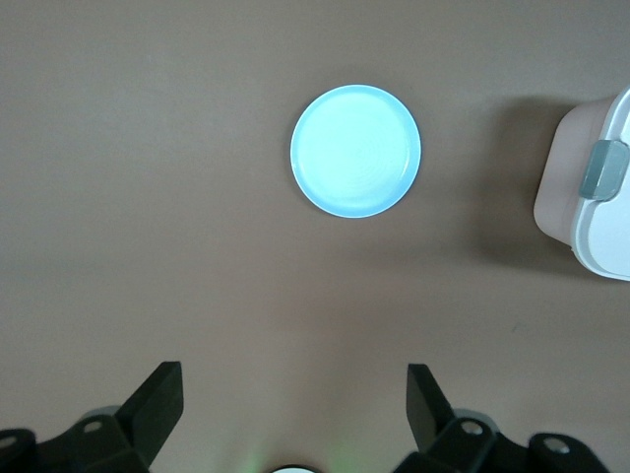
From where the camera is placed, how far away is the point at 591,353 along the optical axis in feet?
2.123

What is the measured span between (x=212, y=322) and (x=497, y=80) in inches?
22.42

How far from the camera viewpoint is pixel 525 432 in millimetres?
683

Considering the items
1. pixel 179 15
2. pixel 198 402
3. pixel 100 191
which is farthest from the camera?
pixel 198 402

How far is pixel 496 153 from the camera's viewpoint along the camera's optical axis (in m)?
0.566

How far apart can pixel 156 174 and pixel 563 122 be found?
0.592 m

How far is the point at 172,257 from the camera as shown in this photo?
598mm

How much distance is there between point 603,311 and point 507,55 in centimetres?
44.3

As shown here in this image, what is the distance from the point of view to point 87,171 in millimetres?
565

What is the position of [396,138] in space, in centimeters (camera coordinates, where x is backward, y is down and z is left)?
(-55.4, -14.9, -11.4)

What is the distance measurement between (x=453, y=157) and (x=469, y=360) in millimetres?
342

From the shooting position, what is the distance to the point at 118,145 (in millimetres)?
556

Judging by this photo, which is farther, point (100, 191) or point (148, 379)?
point (100, 191)

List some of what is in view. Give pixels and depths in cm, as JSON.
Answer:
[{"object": "box", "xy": [596, 197], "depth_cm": 42.3}, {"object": "blue plate", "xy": [355, 151], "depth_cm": 56.0}]

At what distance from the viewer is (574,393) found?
66.5 centimetres

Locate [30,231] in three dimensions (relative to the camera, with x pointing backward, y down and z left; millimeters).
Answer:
(-585, -15, 446)

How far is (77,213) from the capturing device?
57.9cm

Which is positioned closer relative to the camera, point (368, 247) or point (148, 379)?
point (148, 379)
